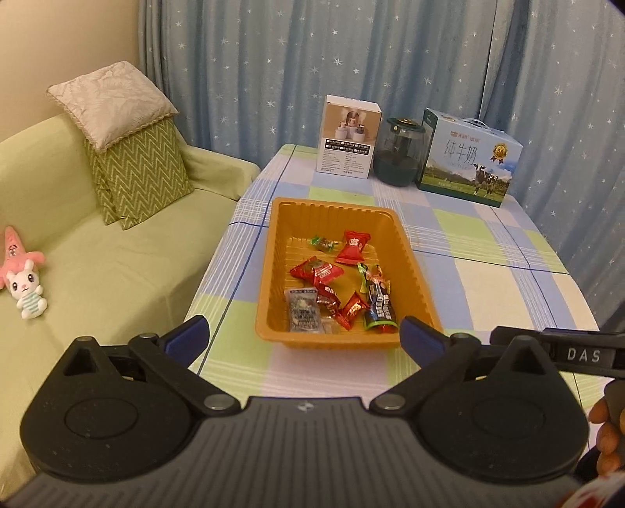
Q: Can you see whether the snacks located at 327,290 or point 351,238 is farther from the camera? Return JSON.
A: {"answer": "point 351,238"}
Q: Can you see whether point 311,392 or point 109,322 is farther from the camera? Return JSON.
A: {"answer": "point 109,322"}
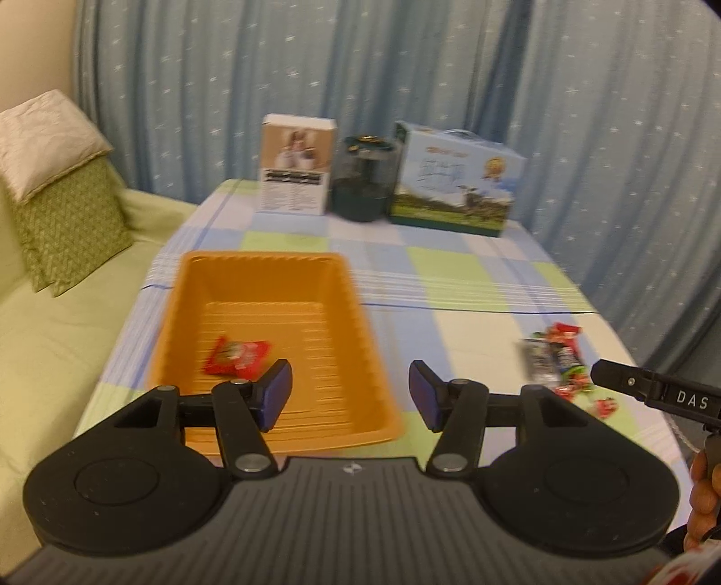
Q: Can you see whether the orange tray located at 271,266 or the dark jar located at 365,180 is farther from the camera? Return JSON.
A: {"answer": "dark jar"}
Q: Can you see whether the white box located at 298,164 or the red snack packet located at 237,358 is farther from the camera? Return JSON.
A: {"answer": "white box"}
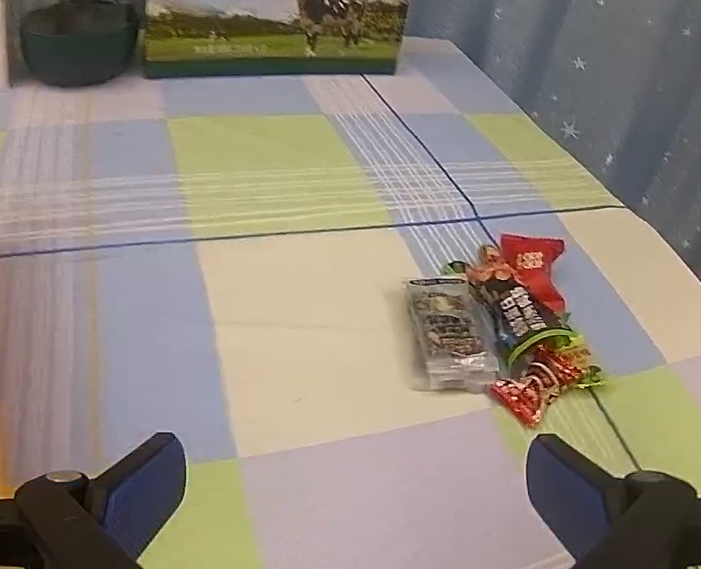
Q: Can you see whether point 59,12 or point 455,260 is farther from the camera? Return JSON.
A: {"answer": "point 59,12"}
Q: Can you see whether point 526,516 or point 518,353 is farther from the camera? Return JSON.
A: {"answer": "point 518,353"}
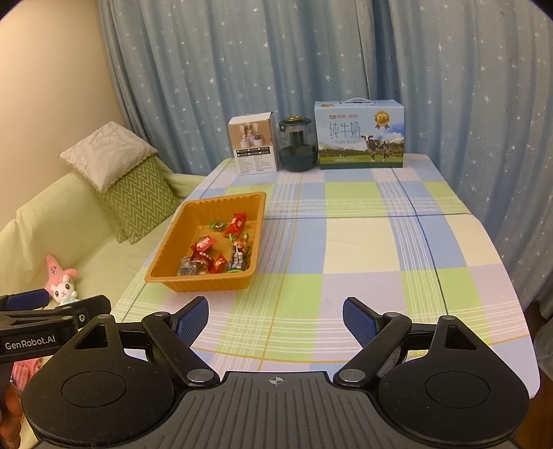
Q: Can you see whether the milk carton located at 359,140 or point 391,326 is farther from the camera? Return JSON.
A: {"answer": "milk carton located at 359,140"}
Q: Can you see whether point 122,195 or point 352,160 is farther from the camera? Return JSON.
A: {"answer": "point 122,195"}
